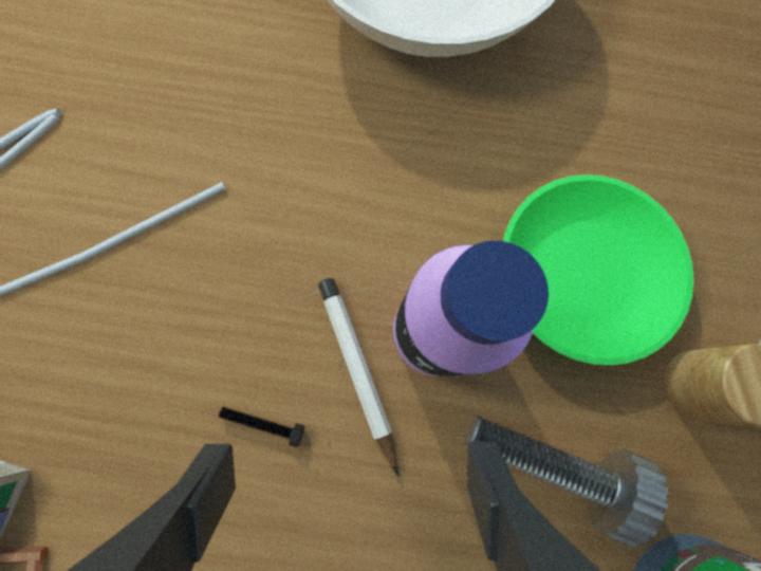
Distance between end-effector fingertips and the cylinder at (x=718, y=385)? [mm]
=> 168 mm
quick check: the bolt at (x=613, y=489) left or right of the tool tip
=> right
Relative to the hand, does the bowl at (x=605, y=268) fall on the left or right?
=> right
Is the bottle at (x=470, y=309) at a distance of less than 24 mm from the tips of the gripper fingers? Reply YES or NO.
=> NO
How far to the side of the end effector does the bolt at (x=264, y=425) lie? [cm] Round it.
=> 5 cm left
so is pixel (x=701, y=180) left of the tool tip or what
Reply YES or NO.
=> NO
